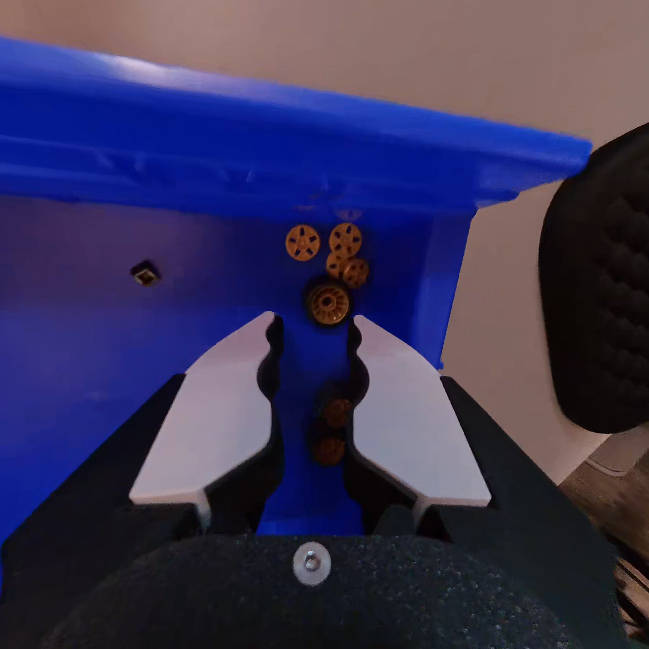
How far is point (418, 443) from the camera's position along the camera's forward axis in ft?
0.237

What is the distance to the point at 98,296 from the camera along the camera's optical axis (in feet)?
0.467

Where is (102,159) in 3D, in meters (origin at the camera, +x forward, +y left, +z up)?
(0.072, 0.049, 0.036)

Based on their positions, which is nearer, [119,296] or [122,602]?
[122,602]

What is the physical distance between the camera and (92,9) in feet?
0.391

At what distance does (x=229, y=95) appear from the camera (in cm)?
4.9

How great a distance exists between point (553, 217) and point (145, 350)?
0.714ft

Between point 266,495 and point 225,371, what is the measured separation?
0.036 m

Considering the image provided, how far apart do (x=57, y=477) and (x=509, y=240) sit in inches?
10.66

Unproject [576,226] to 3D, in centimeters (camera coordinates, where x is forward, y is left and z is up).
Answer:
(16.7, -12.5, 4.8)

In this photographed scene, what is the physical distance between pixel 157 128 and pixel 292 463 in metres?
0.177

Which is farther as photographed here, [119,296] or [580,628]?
[119,296]

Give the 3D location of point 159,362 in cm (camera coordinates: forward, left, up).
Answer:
(15.6, 8.2, -2.0)

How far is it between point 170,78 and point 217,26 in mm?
113

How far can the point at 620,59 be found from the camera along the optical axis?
0.162m

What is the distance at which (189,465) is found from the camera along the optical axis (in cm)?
6.5

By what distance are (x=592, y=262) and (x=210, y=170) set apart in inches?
7.45

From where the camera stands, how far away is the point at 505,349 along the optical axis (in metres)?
0.199

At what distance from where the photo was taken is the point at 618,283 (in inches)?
6.99

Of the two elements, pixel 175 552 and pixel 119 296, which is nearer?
pixel 175 552

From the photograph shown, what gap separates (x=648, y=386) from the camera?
207 mm
